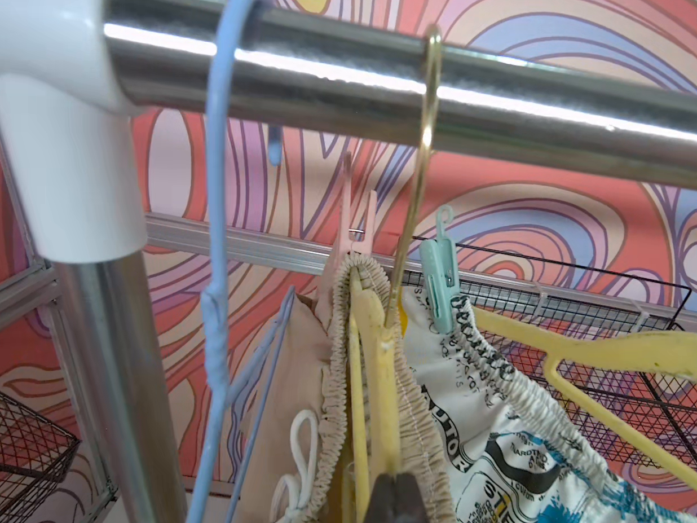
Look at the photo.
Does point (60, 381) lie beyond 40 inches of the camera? no
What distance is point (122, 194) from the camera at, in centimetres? I'd estimate 9.6 centimetres.
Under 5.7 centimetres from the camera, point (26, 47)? no
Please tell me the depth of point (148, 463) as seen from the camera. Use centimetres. The depth is 13.1 centimetres.
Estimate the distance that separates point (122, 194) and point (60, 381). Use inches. Straight line: 25.0 inches.
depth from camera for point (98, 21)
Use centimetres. Depth: 7.5 centimetres.
